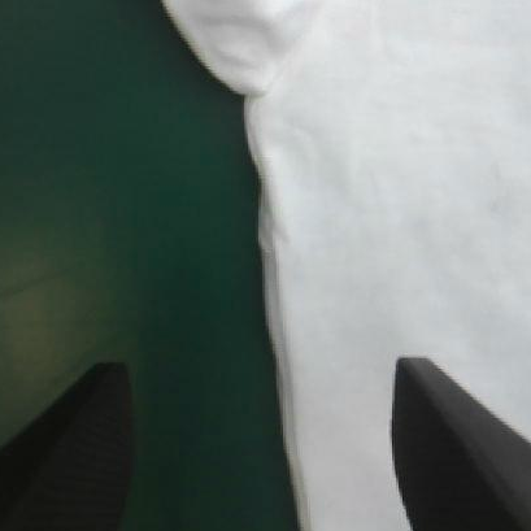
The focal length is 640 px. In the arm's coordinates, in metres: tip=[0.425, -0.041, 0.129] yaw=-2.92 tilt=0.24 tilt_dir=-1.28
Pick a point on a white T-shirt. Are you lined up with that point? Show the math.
White T-shirt: at (462, 120)
Spot straight below the gripper: (265, 334)
Error right in the image ~ 0.050 m
Error up in the image ~ 0.054 m
Image right, in the arm's axes = (cos(yaw), sin(yaw)) = (cos(-2.92), sin(-2.92)) = (-0.976, -0.220)
Image up, in the arm's axes = (-sin(yaw), cos(yaw)) = (0.220, -0.976)
Move = error right * image right + error up * image up = 0.050 * (-0.976, -0.220) + 0.054 * (0.220, -0.976) = (-0.037, -0.064) m
Target = tip + move = (0.425, -0.041) + (-0.037, -0.064) = (0.388, -0.105) m
Length of the move = sqrt((-0.037)**2 + (-0.064)**2) = 0.074 m
Lined up (within 0.02 m)? 0.074 >= 0.02, so no
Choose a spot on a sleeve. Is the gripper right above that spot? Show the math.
Sleeve: at (243, 9)
Spot straight below the gripper: (265, 334)
Error right in the image ~ -0.003 m
Error up in the image ~ 0.082 m
Image right, in the arm's axes = (cos(yaw), sin(yaw)) = (cos(-2.92), sin(-2.92)) = (-0.976, -0.220)
Image up, in the arm's axes = (-sin(yaw), cos(yaw)) = (0.220, -0.976)
Move = error right * image right + error up * image up = -0.003 * (-0.976, -0.220) + 0.082 * (0.220, -0.976) = (0.021, -0.079) m
Target = tip + move = (0.425, -0.041) + (0.021, -0.079) = (0.446, -0.120) m
Length of the move = sqrt(0.021**2 + (-0.079)**2) = 0.082 m
Lined up (within 0.02 m)? 0.082 >= 0.02, so no
